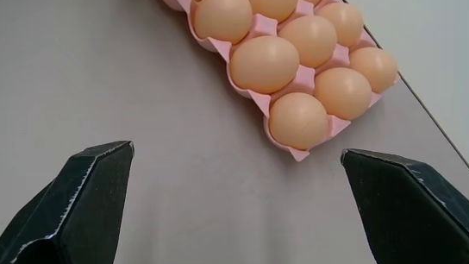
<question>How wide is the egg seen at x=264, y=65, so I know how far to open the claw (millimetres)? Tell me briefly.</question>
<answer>About 45 millimetres.</answer>
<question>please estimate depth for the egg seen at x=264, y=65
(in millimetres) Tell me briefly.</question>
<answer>Somewhere near 223 millimetres.</answer>
